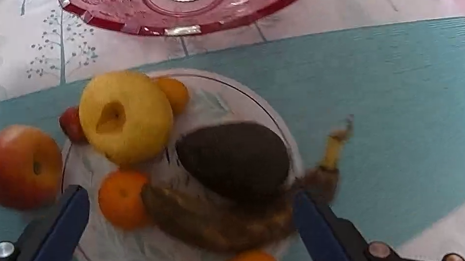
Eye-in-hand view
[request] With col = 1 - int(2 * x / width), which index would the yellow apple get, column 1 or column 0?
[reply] column 1
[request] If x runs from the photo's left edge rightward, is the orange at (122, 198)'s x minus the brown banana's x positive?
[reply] no
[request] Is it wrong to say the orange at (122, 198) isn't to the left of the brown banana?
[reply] yes
